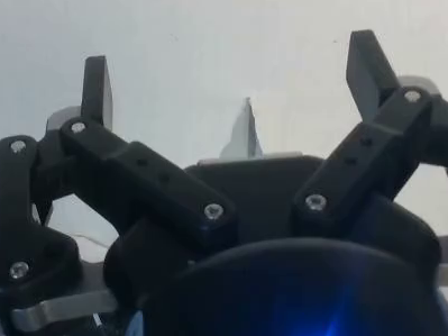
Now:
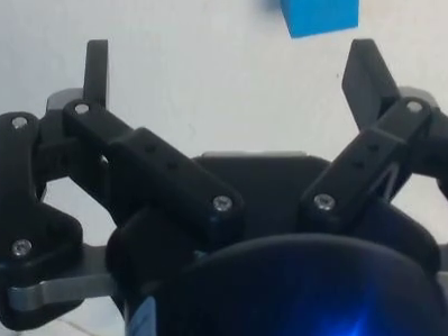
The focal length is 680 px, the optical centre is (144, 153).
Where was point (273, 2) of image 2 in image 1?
out of view
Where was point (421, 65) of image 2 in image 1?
out of view
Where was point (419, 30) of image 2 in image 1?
out of view
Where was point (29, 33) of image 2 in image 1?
out of view
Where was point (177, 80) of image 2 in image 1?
out of view
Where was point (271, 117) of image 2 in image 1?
[249, 18]
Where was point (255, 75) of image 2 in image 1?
out of view
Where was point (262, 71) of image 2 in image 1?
out of view
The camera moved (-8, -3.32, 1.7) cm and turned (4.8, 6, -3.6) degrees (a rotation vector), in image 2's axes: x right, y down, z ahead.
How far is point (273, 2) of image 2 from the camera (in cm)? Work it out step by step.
In image 1: out of view, so can't triangulate
Estimated depth: about 55.2 cm
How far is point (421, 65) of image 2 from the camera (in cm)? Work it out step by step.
In image 1: out of view, so can't triangulate
Estimated depth: about 59.3 cm
